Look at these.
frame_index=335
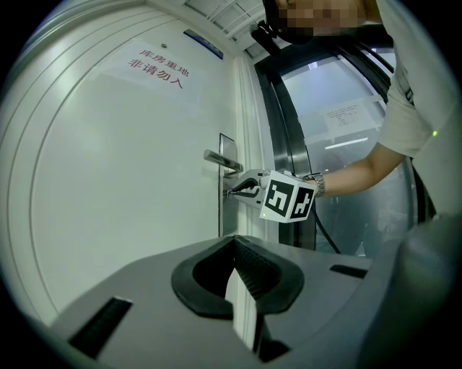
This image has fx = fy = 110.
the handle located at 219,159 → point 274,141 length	21 inches
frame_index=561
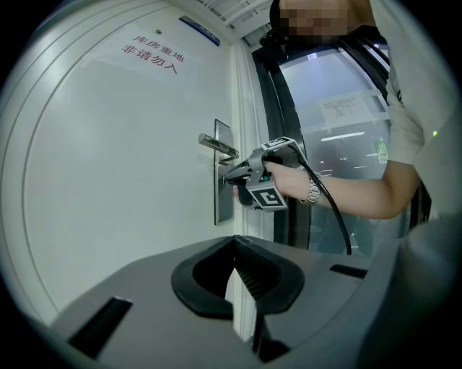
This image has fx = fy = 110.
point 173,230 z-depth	8 inches
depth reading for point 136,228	6 inches
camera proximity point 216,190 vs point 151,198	point 151,198
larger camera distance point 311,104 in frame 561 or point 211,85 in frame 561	point 311,104 in frame 561
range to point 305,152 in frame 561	23 inches
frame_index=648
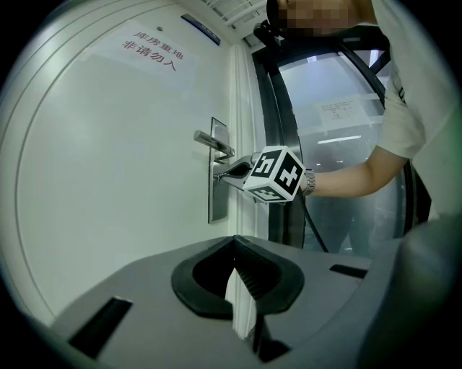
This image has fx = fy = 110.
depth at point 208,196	12 inches
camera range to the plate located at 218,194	13 inches
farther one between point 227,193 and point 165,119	point 227,193
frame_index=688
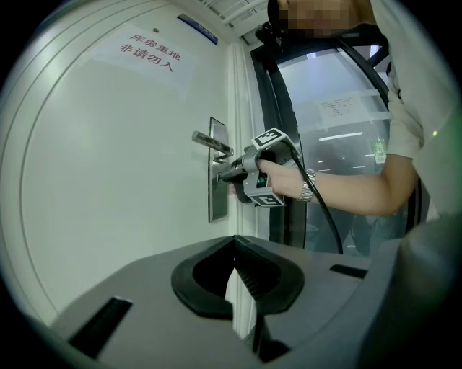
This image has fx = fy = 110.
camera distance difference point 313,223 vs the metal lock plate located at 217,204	8 inches
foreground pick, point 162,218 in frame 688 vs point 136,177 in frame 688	point 136,177 in frame 688
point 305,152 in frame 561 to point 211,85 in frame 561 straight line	24 inches
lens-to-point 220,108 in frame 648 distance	14 inches
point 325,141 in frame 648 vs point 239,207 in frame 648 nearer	point 239,207 in frame 648
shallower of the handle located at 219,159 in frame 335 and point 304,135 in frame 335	the handle located at 219,159 in frame 335
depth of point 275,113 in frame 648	24 inches
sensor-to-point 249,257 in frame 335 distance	3 inches
